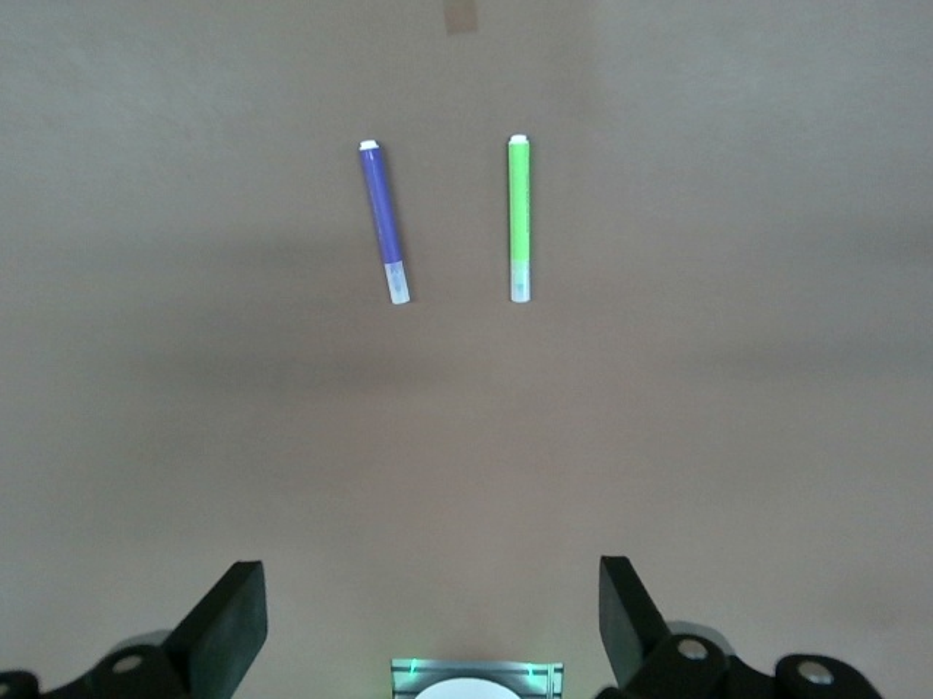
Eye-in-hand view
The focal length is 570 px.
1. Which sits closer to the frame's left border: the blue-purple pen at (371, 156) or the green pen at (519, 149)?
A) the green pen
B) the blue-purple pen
B
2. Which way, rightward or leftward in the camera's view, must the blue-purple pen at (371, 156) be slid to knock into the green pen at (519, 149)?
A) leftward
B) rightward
B
